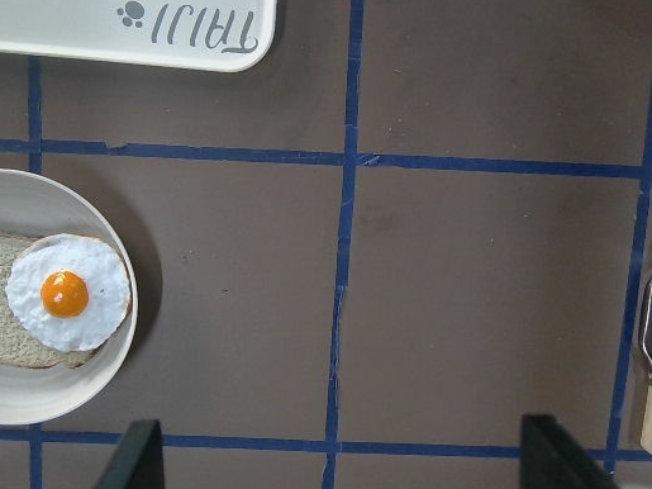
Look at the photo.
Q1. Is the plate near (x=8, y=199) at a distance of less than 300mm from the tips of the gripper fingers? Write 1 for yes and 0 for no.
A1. 0

